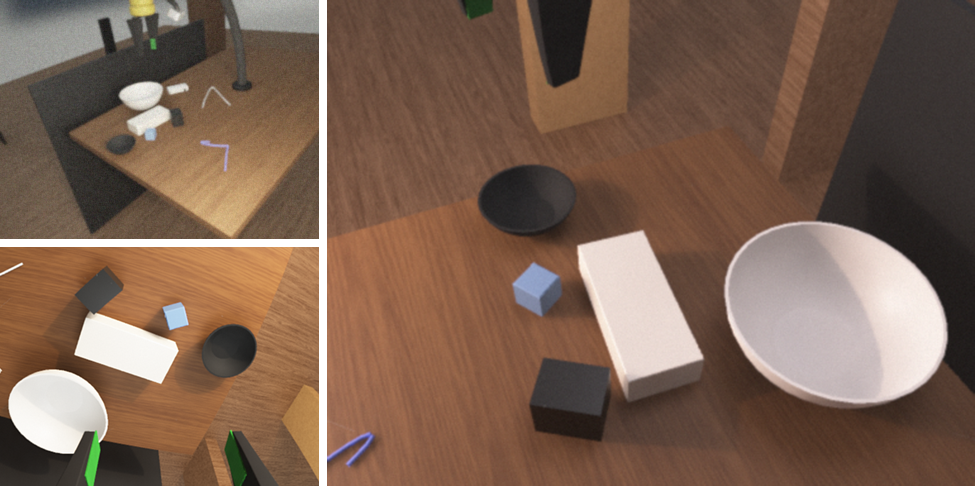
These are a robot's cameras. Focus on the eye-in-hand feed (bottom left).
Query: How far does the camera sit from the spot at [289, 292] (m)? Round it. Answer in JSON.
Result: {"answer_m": 1.31}
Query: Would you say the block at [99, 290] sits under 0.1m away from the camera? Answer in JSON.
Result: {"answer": false}
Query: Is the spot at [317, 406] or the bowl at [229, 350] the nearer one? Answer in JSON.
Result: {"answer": "bowl at [229, 350]"}
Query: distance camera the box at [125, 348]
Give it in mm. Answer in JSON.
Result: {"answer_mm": 403}
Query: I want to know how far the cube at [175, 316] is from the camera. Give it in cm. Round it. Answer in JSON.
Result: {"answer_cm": 39}
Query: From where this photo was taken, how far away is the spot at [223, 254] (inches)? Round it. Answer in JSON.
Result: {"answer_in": 15}
